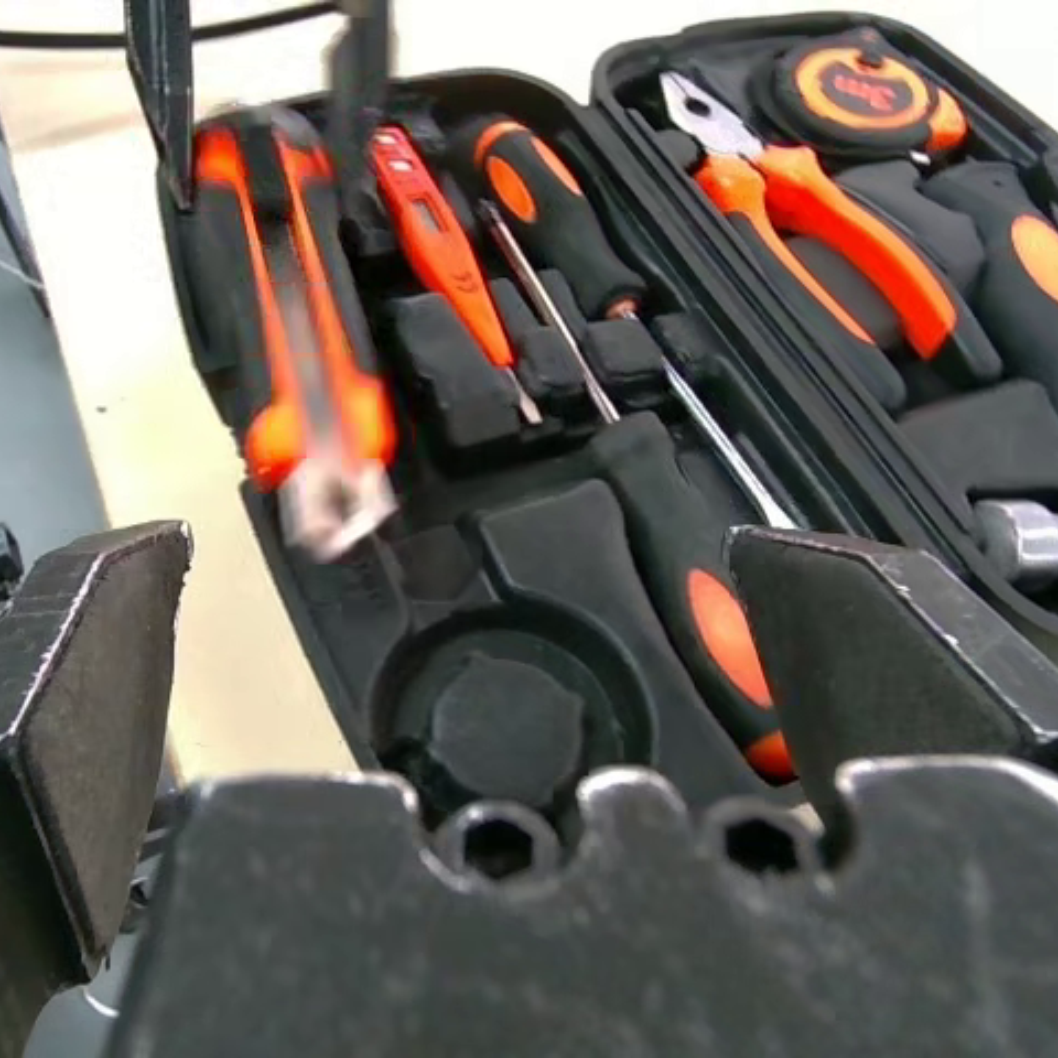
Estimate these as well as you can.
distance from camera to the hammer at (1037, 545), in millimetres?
207
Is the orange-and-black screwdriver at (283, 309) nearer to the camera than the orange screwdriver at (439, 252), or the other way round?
orange-and-black screwdriver
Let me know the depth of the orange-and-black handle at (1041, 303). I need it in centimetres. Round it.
24
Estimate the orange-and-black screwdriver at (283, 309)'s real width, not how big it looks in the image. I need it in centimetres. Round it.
4
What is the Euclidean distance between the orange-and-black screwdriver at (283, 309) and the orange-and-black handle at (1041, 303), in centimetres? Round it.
21
